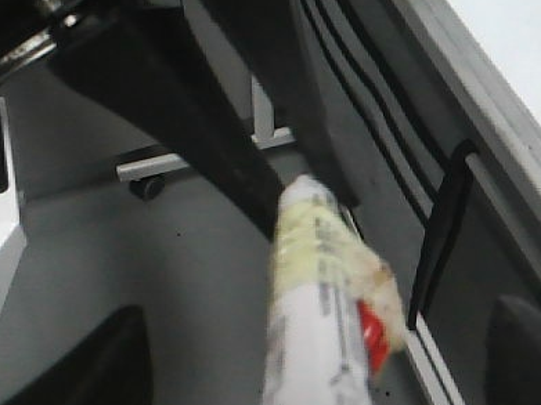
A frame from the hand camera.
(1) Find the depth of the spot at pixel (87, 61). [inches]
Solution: About 5.9in.
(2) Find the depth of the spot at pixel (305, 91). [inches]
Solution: About 5.9in.
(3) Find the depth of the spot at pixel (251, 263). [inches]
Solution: About 51.1in.
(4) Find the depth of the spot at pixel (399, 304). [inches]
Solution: About 5.3in.
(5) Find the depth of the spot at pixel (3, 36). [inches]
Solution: About 5.9in.
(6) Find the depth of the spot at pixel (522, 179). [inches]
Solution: About 12.7in.
